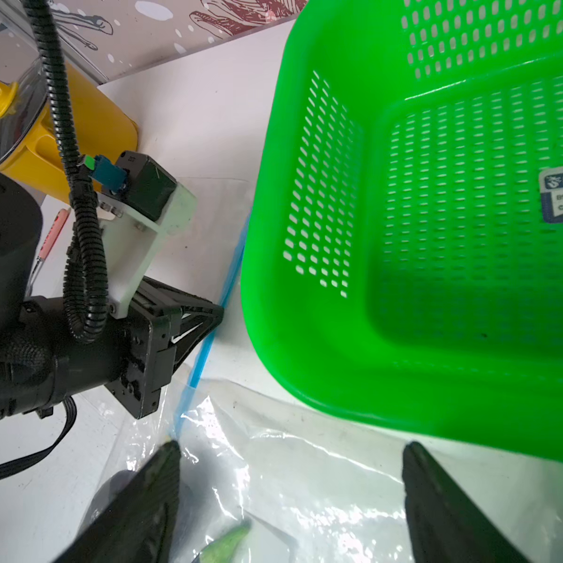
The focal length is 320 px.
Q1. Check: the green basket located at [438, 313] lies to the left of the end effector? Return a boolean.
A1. False

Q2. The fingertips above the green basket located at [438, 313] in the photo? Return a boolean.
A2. False

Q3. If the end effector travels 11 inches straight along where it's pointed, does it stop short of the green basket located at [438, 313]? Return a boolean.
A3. False

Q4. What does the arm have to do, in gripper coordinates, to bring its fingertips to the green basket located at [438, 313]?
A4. Right by 3.7 inches, then down by 0.9 inches, then forward by 4.4 inches

